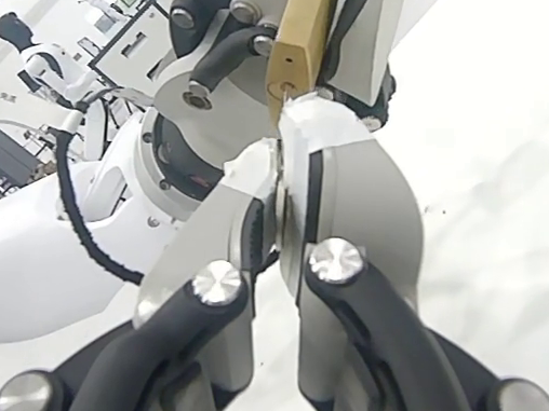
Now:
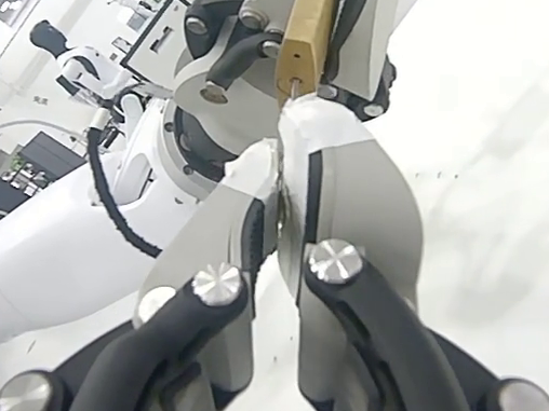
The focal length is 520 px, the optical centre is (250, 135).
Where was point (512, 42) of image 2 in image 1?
[504, 86]
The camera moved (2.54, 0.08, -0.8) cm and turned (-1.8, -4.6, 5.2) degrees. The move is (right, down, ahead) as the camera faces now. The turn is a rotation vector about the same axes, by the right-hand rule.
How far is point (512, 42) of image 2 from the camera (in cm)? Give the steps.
In image 1: (504, 86)
Lens distortion: small
With the camera's turn undone = (504, 86) rotated by (1.8, 4.6, -5.2) degrees = (552, 41)
Shift in x = 552 - 512 = 40 px
Pixels from centre = 552 - 250 = 302 px
Depth = (focal length · move right - pixels from centre · move ahead) / shift = (520 · 2.54 - 302 · (-0.8)) / 40 = (1320.8 - (-241.6)) / 40 = 1562.4 / 40 = 39.1 cm
